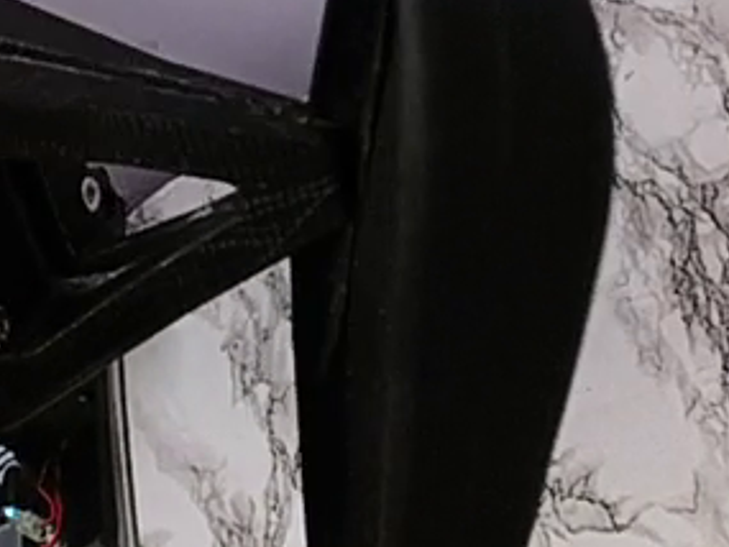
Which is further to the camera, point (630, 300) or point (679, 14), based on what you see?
point (679, 14)

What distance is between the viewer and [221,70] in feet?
2.097

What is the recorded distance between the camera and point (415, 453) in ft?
0.205

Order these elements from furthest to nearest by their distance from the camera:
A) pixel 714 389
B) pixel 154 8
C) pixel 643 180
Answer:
pixel 154 8 → pixel 643 180 → pixel 714 389

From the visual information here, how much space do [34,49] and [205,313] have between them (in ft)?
1.328

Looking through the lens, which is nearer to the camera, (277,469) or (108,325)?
(108,325)

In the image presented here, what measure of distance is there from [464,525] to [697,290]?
0.327 meters

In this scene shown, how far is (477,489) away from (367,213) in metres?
0.065

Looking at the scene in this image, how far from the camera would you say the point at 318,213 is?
0.127 metres

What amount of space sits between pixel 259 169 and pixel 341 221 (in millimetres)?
14

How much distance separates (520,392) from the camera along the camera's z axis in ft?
0.198

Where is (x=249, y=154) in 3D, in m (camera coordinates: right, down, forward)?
(-0.016, -0.016, 0.122)

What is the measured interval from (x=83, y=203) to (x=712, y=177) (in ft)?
1.047

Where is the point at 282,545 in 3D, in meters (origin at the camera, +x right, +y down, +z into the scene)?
(-0.039, 0.127, 0.400)

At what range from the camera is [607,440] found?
1.136 ft

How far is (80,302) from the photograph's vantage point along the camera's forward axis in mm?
139

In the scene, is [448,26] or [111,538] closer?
[448,26]

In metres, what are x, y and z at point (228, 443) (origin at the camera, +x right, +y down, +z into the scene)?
(-0.071, 0.090, 0.456)

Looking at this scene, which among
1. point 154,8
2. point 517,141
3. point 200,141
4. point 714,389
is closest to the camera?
point 517,141

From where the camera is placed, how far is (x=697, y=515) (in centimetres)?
30.8

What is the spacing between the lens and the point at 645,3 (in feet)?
1.590

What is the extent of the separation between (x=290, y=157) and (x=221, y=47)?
0.535 m

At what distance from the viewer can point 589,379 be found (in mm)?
368
